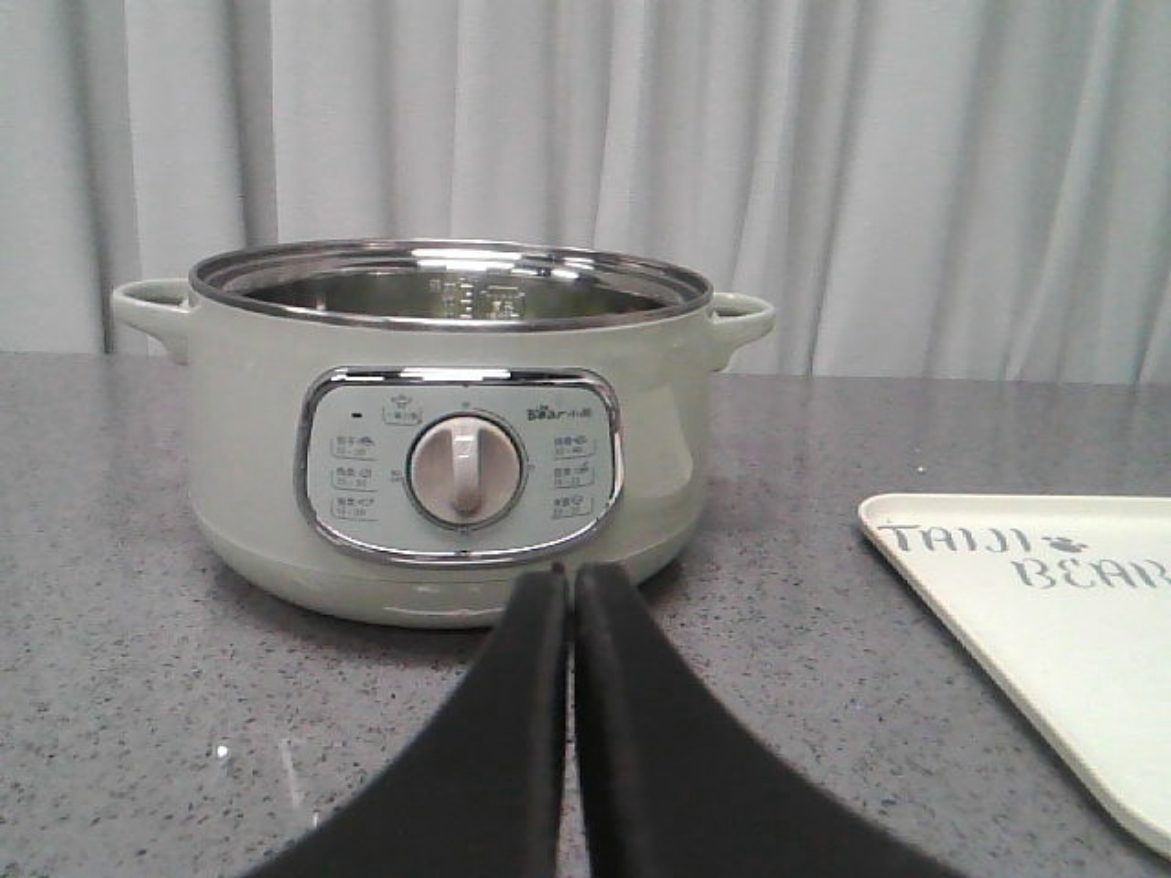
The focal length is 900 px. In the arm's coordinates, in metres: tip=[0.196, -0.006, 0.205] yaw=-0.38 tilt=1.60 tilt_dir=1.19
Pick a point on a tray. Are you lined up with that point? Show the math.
Tray: at (1051, 586)
Spot straight below the gripper: below the picture
Gap right in the picture ≈ 0.243 m
Gap up in the picture ≈ 0.265 m
Picture right, in the arm's axes = (cos(yaw), sin(yaw)) = (cos(-0.38), sin(-0.38)) = (0.929, -0.371)
Picture up, in the arm's axes = (-sin(yaw), cos(yaw)) = (0.371, 0.929)
Move = gap right × picture right + gap up × picture up = 0.243 × (0.929, -0.371) + 0.265 × (0.371, 0.929) = (0.324, 0.156) m
New position = tip + move = (0.196, -0.006) + (0.324, 0.156) = (0.520, 0.150) m
Distance to move = √(0.324² + 0.156²) = 0.360 m
Lined up (within 0.02 m)? 0.360 ≥ 0.02, so no
